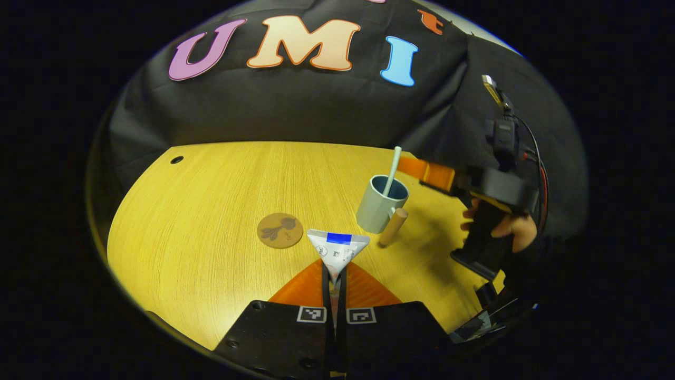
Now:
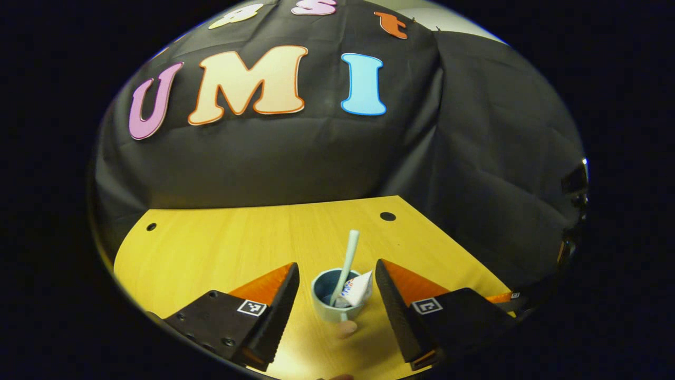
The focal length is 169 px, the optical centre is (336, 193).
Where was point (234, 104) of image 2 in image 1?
[294, 56]
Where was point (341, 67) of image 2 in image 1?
[385, 46]
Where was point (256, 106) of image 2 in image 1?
[312, 61]
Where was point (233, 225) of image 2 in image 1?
[275, 153]
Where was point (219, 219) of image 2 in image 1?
[260, 148]
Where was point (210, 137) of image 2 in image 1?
[264, 79]
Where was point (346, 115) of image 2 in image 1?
[383, 81]
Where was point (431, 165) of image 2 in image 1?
[440, 135]
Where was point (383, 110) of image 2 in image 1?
[411, 83]
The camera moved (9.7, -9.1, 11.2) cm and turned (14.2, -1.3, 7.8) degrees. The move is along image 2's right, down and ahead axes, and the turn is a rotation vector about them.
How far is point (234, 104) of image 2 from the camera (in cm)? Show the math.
Match in image 1: (294, 56)
Lens distortion: too large to triangulate
Depth: about 34.4 cm
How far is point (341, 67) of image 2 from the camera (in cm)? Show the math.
Match in image 1: (385, 46)
Lens distortion: too large to triangulate
Depth: about 38.9 cm
